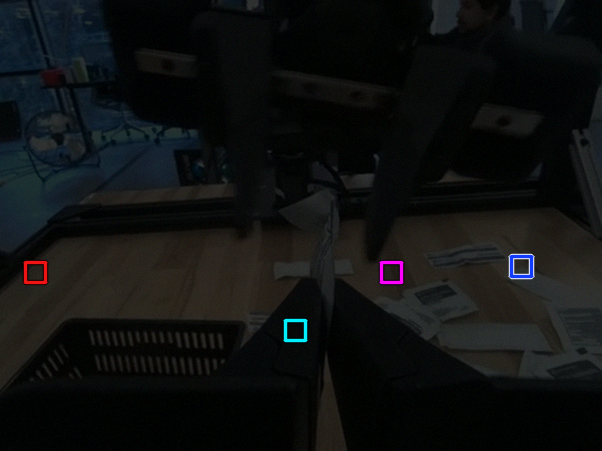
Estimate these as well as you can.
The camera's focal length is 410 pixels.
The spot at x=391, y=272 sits 45.3 cm from the camera.
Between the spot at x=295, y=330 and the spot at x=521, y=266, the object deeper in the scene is the spot at x=521, y=266.
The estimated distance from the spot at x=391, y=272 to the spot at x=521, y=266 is 13.8 cm.
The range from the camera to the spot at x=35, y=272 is 51.0 cm.
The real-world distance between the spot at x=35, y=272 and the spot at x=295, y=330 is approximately 55.6 cm.
